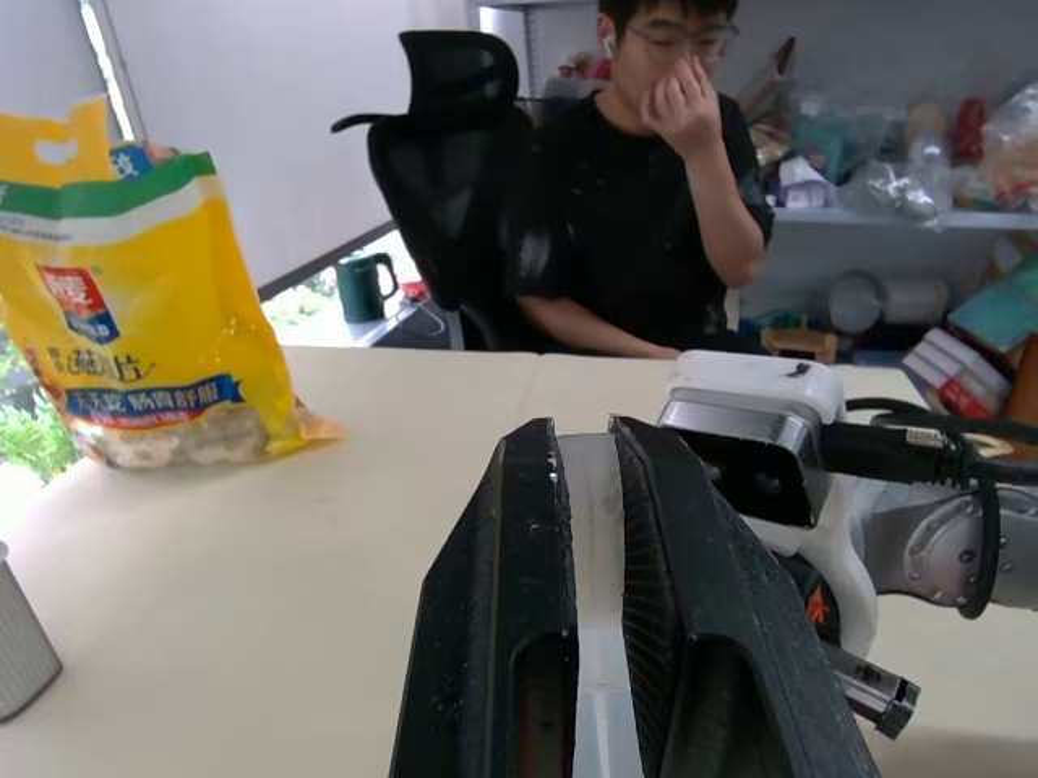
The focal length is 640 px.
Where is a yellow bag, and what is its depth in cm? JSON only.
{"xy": [132, 312], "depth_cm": 45.0}
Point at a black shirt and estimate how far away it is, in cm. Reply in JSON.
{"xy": [604, 227], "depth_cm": 97.8}
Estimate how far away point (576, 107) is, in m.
0.972
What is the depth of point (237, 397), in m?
0.512
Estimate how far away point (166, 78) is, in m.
0.899
